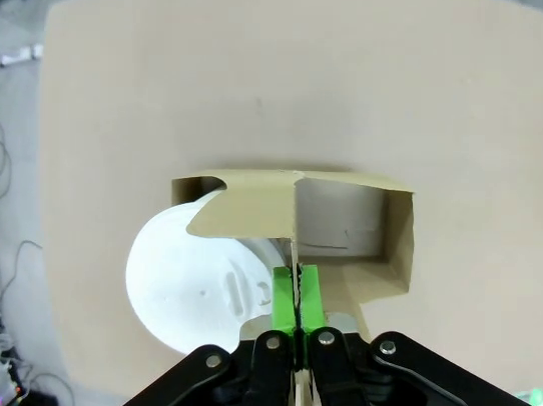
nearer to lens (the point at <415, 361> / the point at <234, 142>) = the point at <415, 361>
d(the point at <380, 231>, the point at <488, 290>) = 18 centimetres
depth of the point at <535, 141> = 39 centimetres
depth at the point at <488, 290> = 42 centimetres
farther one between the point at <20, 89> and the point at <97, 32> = the point at <20, 89>
